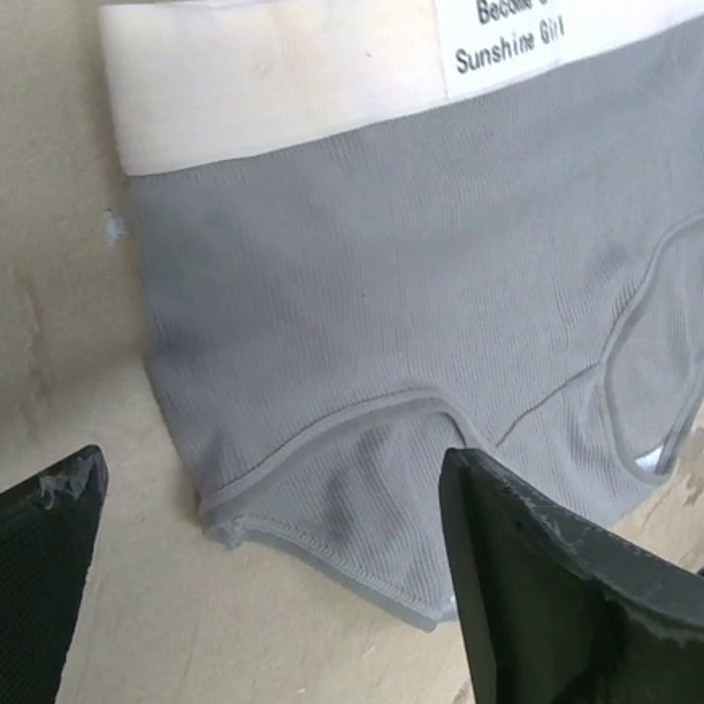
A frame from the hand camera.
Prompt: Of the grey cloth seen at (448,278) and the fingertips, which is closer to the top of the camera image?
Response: the grey cloth seen at (448,278)

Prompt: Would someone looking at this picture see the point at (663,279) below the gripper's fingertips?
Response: no

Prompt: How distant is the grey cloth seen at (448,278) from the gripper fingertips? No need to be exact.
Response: 11 centimeters

